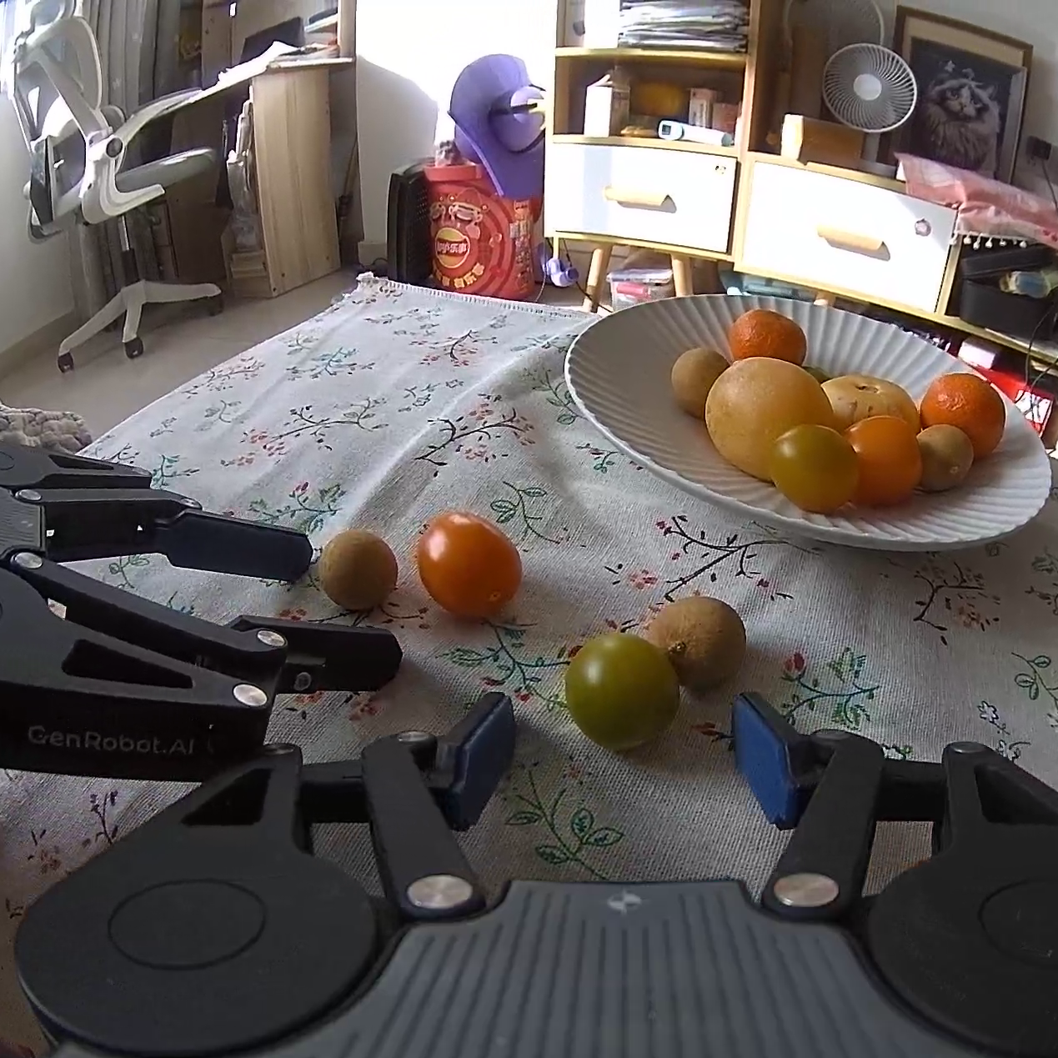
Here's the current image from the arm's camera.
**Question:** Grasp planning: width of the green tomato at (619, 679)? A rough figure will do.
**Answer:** approximately 1 in

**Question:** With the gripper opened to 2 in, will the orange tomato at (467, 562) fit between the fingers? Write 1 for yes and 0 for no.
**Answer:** 1

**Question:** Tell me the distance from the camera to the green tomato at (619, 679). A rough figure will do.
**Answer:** approximately 6 in

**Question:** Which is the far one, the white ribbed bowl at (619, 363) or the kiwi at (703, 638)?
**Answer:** the white ribbed bowl

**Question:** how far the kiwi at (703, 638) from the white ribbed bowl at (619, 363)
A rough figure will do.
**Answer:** approximately 6 in

